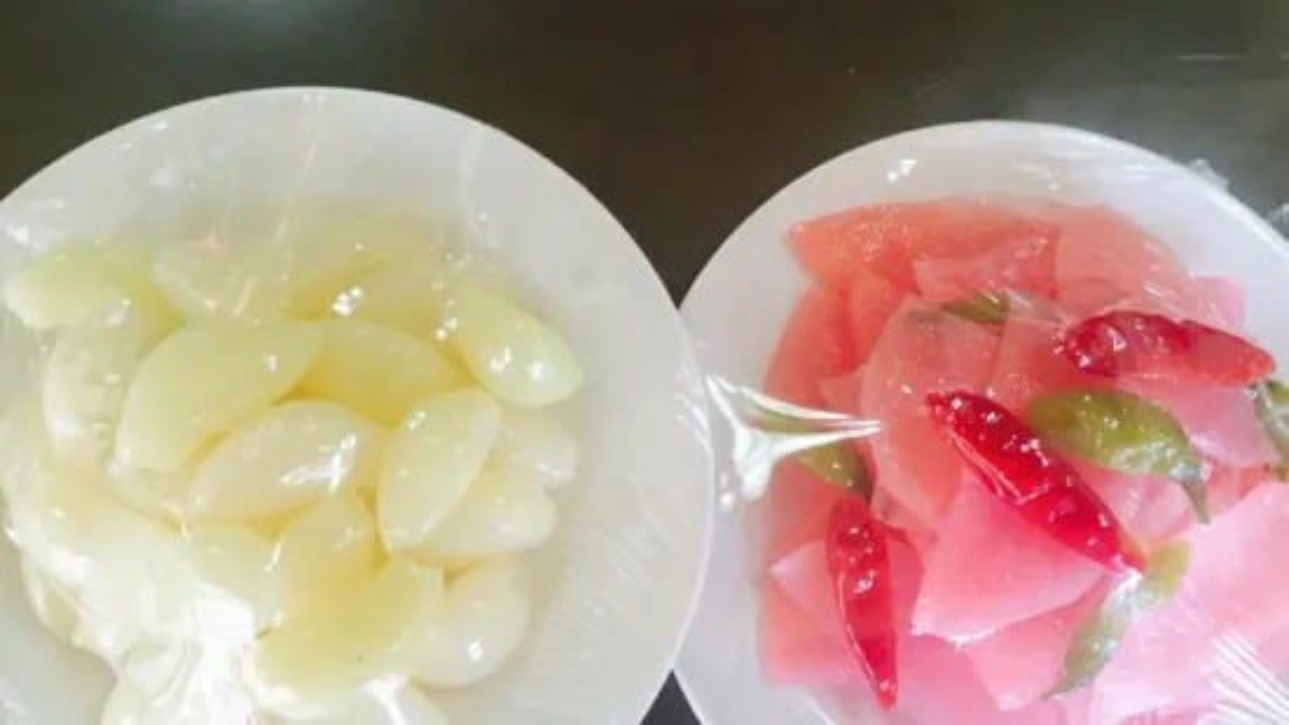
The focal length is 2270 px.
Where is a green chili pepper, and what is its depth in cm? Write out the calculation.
Pixel: (1121, 436)
Endpoints: (1035, 398), (1203, 473)
Size in the image = sqrt((1203 - 1035)^2 + (473 - 398)^2) = 184 px
True size ≈ 3.2 cm
Distance = focal length * true size / size in the image = 2270 * 3.2 / 184 = 39.5 cm
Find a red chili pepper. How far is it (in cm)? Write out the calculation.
Pixel: (1032, 478)
Endpoints: (932, 394), (1142, 569)
Size in the image = sqrt((1142 - 932)^2 + (569 - 394)^2) = 273 px
True size ≈ 4.7 cm
Distance = focal length * true size / size in the image = 2270 * 4.7 / 273 = 39.1 cm
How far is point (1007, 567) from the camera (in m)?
0.40
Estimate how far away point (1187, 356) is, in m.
0.40
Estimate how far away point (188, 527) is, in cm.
38.5
